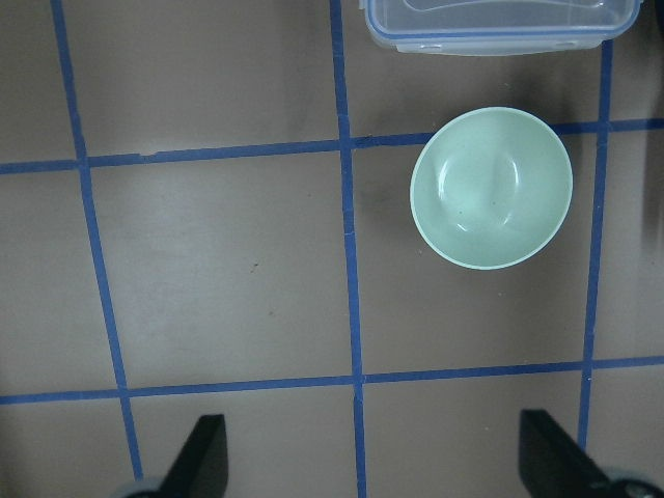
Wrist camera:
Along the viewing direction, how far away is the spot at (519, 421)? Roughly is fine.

I'd estimate 51 centimeters.

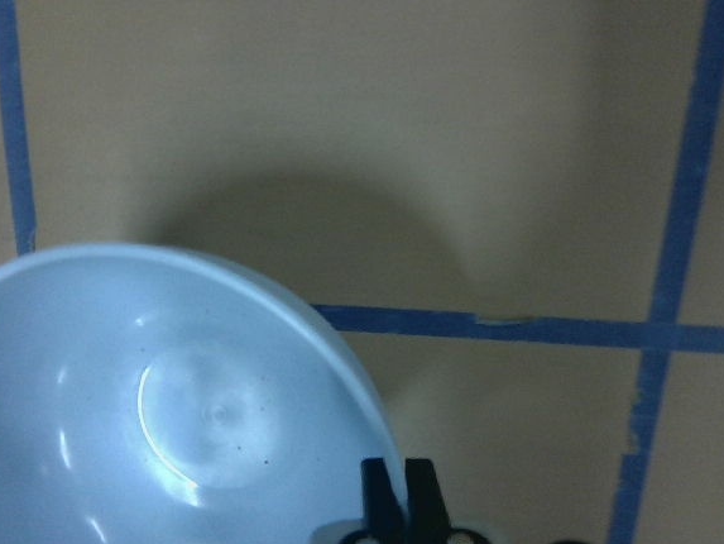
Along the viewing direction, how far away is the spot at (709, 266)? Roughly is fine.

I'd estimate 20 centimeters.

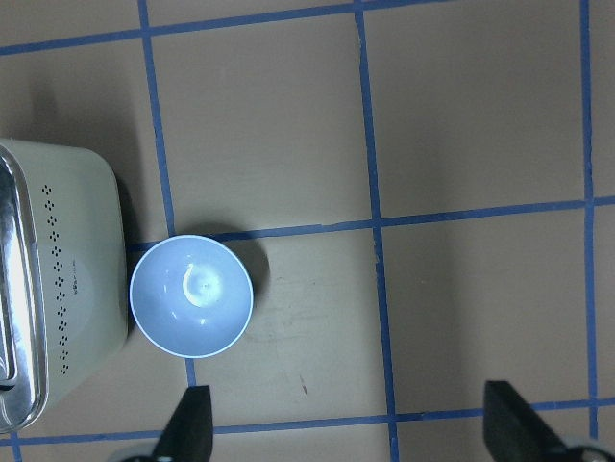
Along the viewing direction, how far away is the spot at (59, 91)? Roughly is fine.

I'd estimate 52 centimeters.

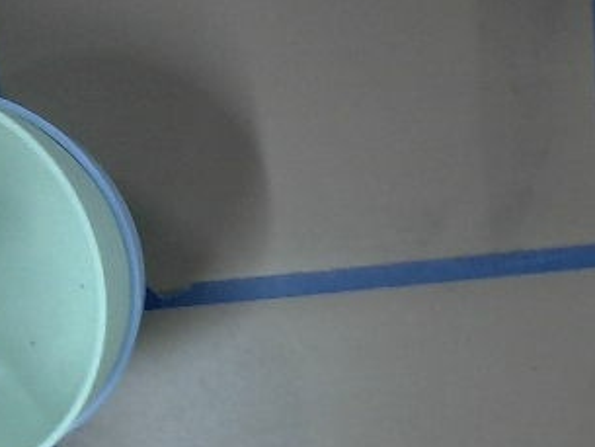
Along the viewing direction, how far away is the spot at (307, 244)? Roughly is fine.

I'd estimate 37 centimeters.

